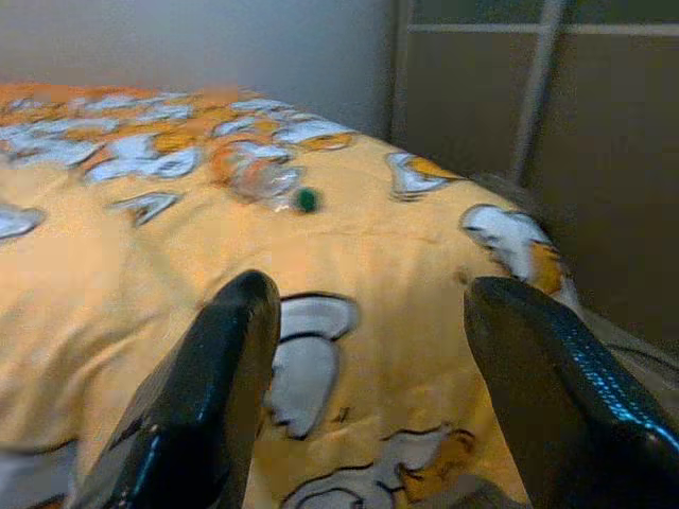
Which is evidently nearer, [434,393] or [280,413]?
[280,413]

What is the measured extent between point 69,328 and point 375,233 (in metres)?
0.321

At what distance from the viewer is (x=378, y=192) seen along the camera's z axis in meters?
0.596

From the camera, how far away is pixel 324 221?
523 mm

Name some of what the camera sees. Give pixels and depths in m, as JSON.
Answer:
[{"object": "green cap", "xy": [307, 199], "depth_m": 0.535}]

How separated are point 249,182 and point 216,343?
522 millimetres

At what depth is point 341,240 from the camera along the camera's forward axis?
19.60 inches

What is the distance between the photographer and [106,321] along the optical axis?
34.3 centimetres

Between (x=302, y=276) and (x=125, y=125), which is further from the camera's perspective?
(x=125, y=125)

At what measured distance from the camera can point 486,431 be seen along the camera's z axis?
603mm

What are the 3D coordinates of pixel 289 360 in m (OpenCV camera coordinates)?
(-0.048, 0.105, 0.421)

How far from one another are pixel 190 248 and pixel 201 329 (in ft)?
1.339

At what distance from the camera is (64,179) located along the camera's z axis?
502 mm

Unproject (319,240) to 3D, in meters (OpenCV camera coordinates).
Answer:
(-0.021, -0.014, 0.493)

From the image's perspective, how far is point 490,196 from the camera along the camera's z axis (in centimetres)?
62.3

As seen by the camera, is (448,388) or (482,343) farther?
(448,388)

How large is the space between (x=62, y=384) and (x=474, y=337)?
0.343 meters

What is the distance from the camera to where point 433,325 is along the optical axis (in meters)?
0.505
